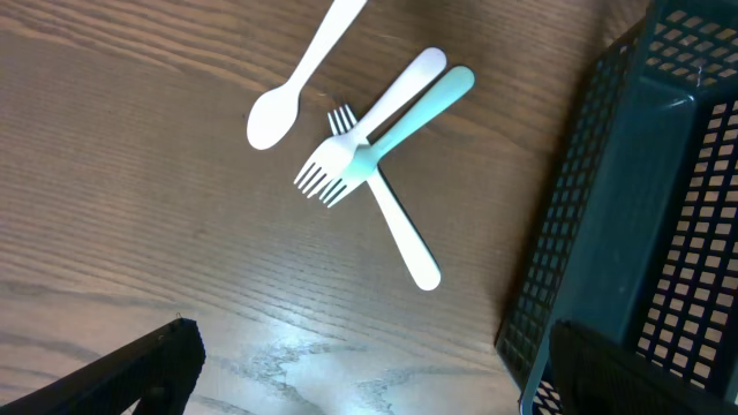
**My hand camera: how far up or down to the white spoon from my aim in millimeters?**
Up by 8 mm

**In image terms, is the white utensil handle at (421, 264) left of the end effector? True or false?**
False

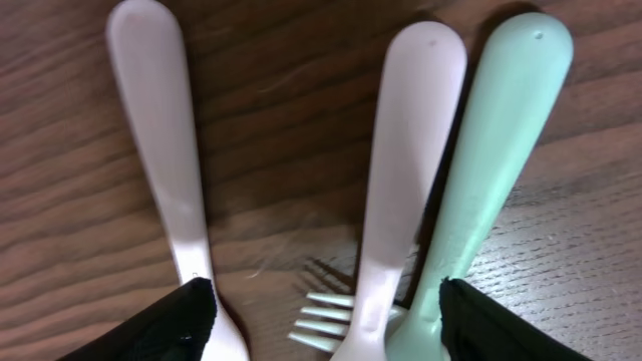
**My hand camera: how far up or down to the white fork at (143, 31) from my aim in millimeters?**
Up by 70 mm

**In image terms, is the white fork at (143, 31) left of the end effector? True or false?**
True

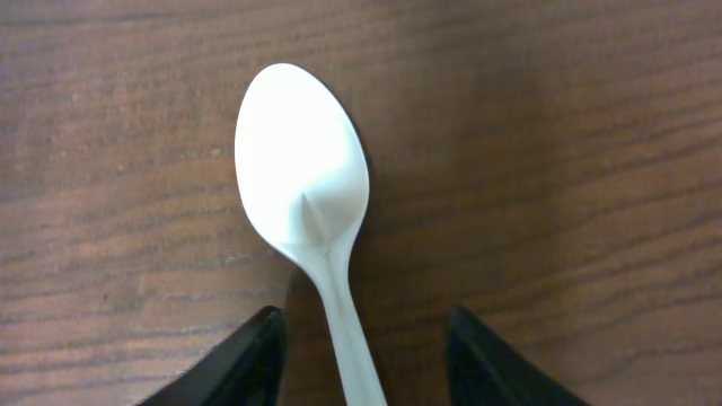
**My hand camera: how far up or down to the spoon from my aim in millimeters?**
Up by 35 mm

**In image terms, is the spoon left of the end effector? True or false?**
True

